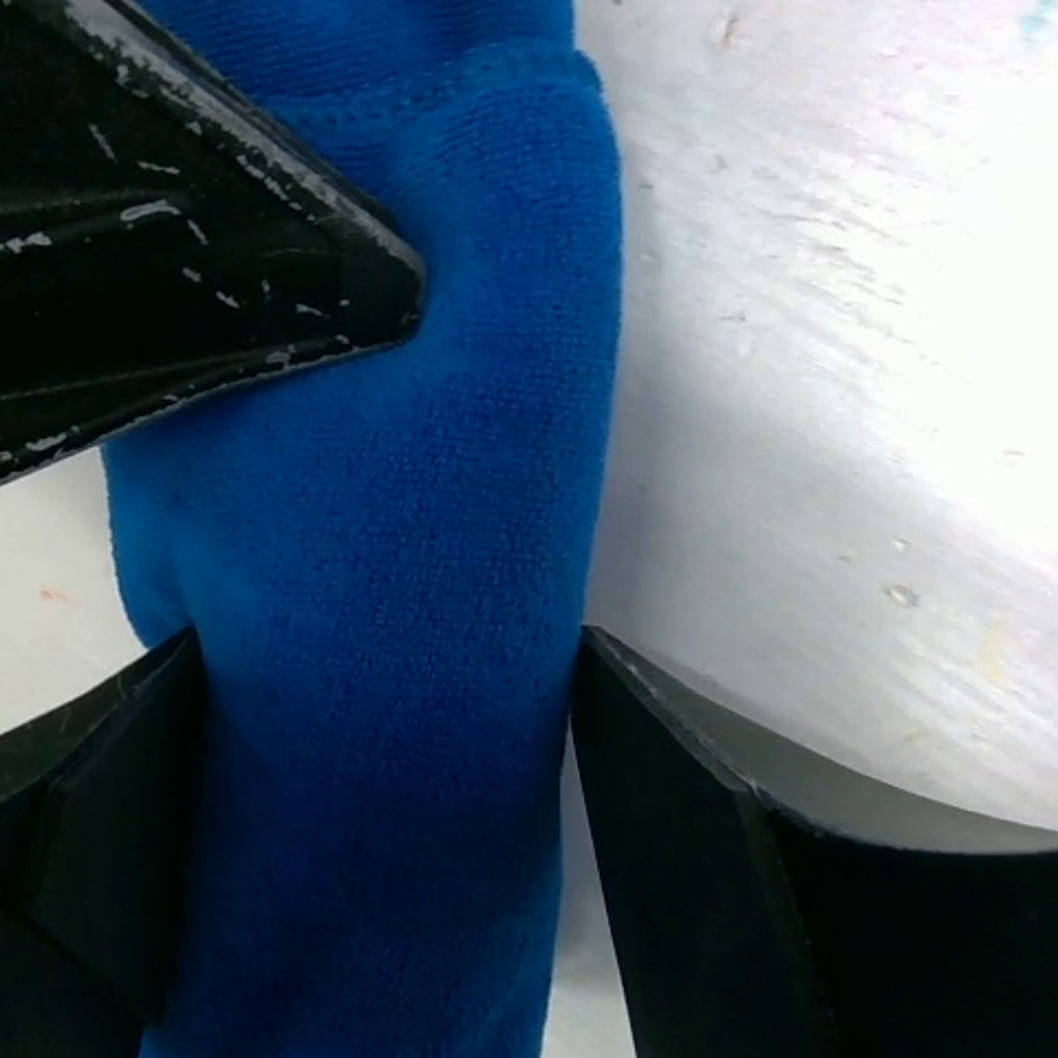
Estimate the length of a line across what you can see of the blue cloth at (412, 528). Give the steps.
Actual size ≈ 7.6 cm
Opposite edges: (113, 528), (594, 528)
Size in pixels = 594 - 113 = 481 px
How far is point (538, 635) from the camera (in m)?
0.12
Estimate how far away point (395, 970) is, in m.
0.12
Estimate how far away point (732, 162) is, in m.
0.13
